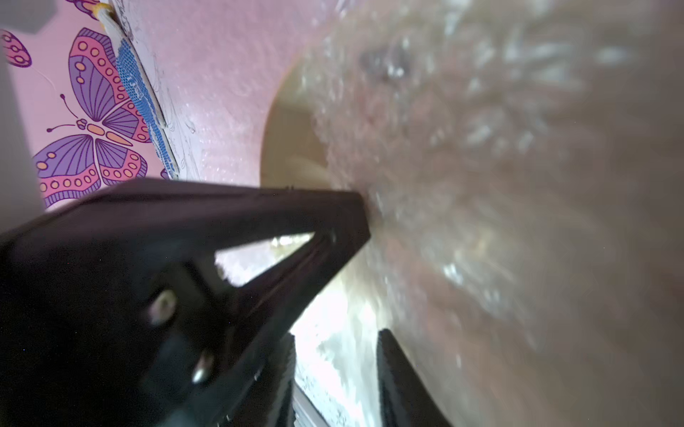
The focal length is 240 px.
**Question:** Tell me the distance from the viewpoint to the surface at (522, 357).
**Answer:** Roughly 6.7 cm.

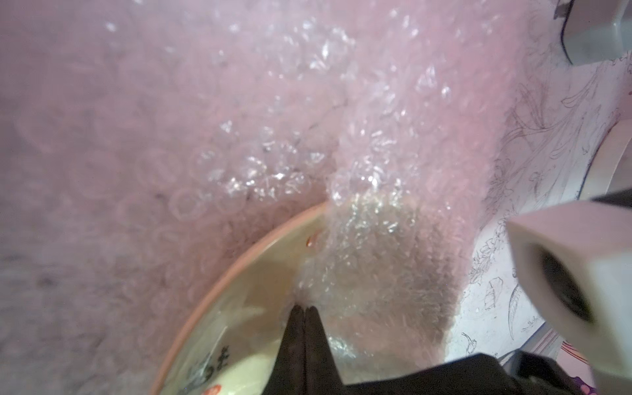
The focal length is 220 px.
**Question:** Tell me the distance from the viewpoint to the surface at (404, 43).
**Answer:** Roughly 9.0 cm.

